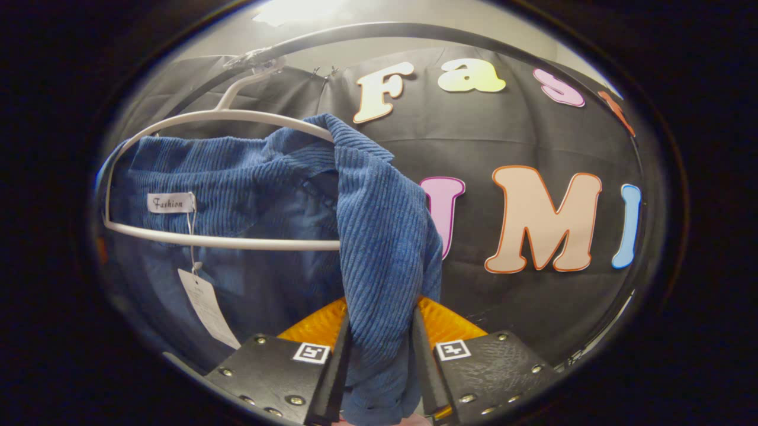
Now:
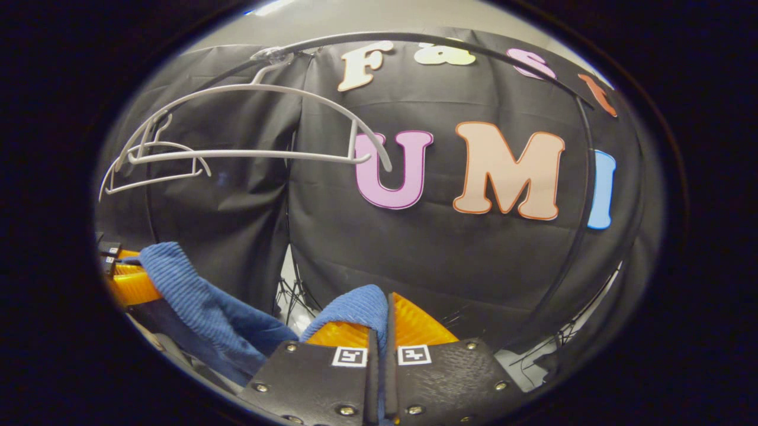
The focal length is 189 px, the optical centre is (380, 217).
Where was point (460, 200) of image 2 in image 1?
[493, 260]
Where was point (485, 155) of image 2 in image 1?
[524, 206]
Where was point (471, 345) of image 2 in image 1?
on the gripper
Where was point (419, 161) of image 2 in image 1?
[448, 215]
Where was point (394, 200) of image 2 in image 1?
hidden
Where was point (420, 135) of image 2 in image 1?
[449, 182]
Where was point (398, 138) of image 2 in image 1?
[423, 186]
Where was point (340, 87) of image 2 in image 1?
[356, 119]
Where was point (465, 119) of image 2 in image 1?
[501, 161]
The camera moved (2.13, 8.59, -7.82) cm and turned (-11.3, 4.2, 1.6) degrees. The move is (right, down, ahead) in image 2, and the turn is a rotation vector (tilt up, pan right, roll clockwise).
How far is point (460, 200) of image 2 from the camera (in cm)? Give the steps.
Match in image 1: (493, 260)
Lens distortion: too large to triangulate
Estimated depth ~ 52.2 cm
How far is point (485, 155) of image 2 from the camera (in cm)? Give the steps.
Match in image 1: (524, 206)
Lens distortion: too large to triangulate
Estimated depth ~ 44.4 cm
